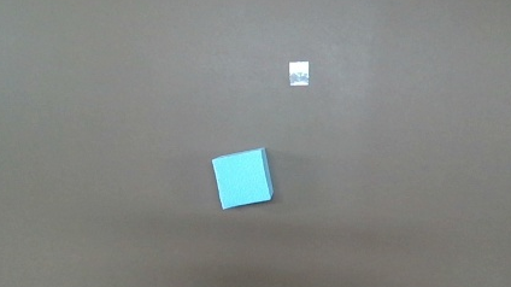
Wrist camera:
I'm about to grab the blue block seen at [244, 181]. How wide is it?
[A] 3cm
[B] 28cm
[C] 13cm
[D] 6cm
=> [D]
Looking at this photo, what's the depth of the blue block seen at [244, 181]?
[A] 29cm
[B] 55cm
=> [B]
